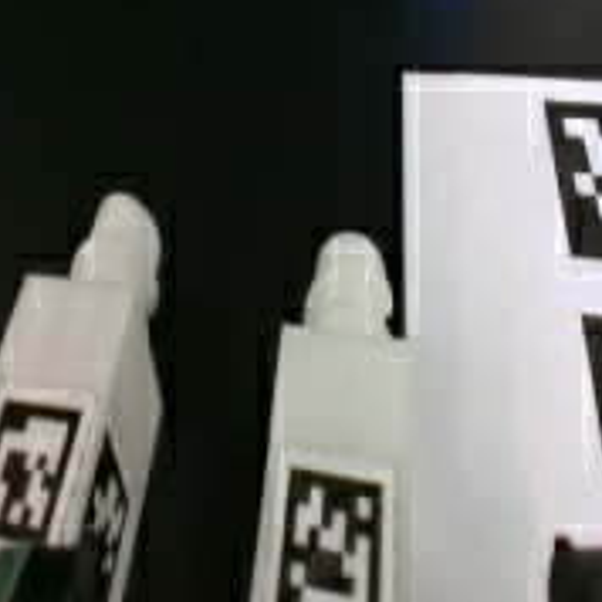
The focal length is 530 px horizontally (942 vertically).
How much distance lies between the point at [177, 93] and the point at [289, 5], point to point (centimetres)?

about 5.8 centimetres

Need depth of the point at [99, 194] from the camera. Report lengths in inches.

about 7.8 inches

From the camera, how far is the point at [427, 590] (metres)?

about 0.132 metres

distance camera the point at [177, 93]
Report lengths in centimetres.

about 22.0 centimetres

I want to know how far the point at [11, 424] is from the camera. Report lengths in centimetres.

about 12.2 centimetres

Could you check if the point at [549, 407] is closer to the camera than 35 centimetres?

yes

